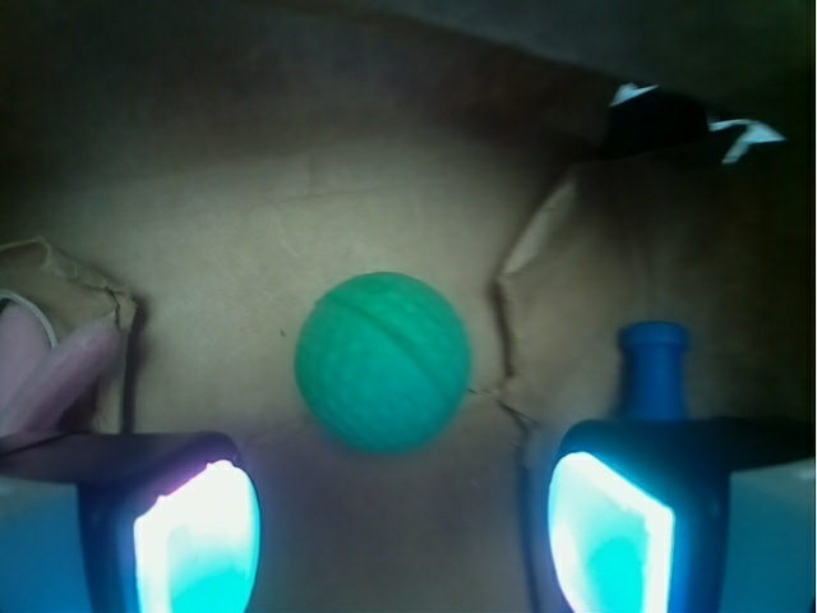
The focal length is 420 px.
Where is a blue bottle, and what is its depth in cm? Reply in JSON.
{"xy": [654, 364], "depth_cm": 12.3}
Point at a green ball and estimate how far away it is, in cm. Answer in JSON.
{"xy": [381, 362], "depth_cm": 8.8}
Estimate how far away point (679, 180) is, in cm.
12.5
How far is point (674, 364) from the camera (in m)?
0.123
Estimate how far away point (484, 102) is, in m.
0.123
